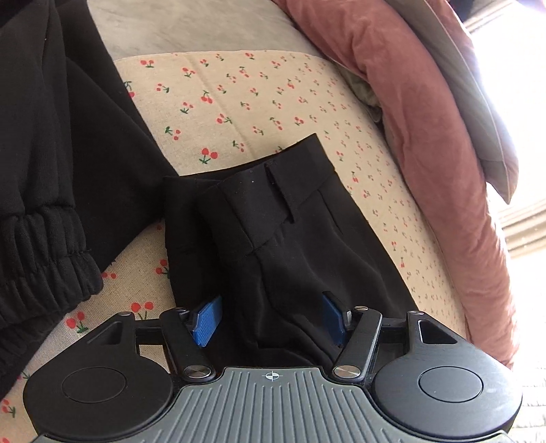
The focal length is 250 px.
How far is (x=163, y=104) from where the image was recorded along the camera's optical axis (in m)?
0.178

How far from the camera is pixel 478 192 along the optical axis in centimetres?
41.4

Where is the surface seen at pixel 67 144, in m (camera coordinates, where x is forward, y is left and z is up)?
(0.099, 0.113, 0.050)

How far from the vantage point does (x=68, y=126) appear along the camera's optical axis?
4.15 inches

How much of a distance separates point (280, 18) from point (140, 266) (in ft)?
1.654

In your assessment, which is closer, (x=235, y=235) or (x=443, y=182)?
(x=235, y=235)

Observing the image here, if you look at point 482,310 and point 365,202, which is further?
point 482,310

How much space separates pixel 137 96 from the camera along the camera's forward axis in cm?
16.3

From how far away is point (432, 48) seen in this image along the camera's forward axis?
0.384m

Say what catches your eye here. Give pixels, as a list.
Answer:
- black pants [293,245]

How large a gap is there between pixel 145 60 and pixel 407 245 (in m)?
0.450

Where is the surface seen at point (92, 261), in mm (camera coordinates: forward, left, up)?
(103, 90, -13)

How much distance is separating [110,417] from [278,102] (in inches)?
12.67

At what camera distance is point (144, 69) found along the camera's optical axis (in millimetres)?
170

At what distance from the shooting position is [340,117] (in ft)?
1.215

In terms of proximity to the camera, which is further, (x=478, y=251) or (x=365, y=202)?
(x=478, y=251)

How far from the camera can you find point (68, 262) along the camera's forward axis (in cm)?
8.8

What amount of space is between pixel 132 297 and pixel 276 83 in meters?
0.297
